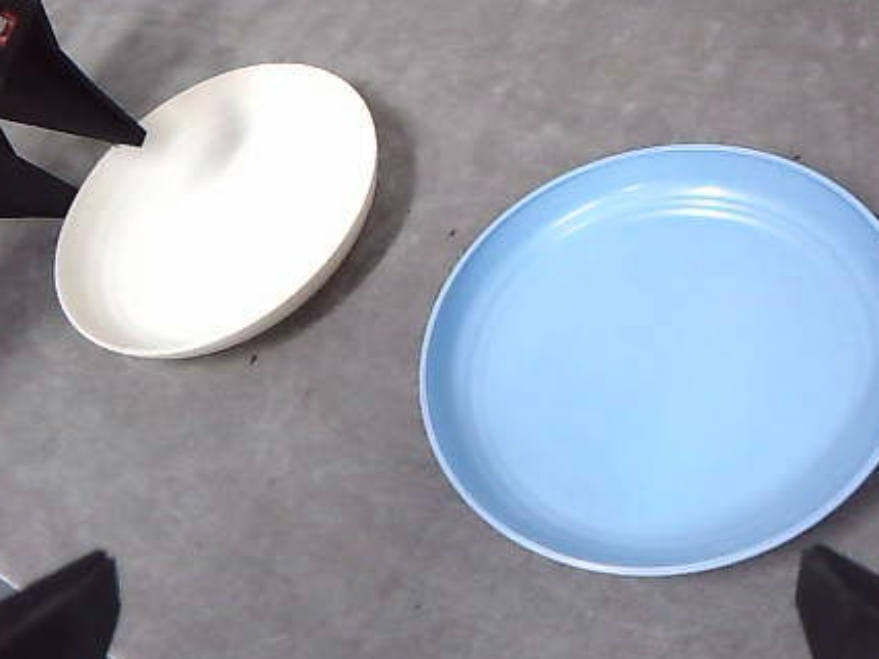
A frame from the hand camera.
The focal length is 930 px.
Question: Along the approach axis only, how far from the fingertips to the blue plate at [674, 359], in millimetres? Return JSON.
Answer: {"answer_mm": 257}

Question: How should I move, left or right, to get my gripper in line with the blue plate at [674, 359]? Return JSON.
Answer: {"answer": "right"}

